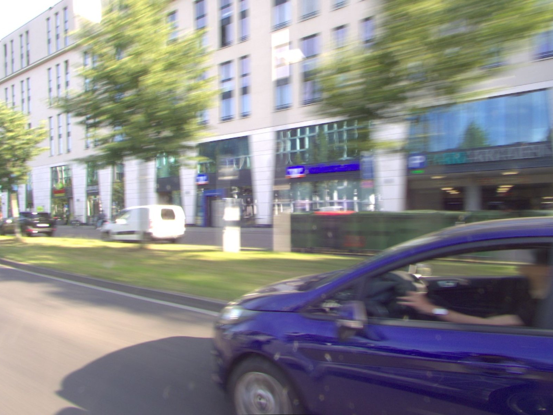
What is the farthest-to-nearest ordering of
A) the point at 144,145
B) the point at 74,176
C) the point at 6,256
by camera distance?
1. the point at 74,176
2. the point at 6,256
3. the point at 144,145

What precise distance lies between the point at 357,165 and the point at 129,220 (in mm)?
13768

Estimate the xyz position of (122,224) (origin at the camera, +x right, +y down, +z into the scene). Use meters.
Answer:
(-7.27, 0.76, 16.05)

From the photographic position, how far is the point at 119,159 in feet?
37.2

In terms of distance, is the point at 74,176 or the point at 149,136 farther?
the point at 74,176

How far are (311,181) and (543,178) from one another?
1432cm

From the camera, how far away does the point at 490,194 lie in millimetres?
30387

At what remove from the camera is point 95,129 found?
12.1 metres

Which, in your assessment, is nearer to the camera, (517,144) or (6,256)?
(6,256)

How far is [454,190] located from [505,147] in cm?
970

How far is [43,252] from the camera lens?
41.8ft

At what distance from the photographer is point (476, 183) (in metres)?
19.8

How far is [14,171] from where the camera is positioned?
56.2ft

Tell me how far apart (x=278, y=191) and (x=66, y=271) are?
6.02m

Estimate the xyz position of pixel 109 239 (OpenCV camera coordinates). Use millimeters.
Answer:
(-8161, 1497, 16627)

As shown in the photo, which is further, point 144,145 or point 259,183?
point 259,183

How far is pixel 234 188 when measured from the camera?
27116 mm

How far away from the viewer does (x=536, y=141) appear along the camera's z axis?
1704 cm

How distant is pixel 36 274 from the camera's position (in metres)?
9.21

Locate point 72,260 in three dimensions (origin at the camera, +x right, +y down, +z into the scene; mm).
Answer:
(-6425, 1598, 10731)

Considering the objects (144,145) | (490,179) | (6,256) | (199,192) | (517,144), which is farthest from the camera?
(199,192)

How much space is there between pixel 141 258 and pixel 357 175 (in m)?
15.1

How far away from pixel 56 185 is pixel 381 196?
128 ft
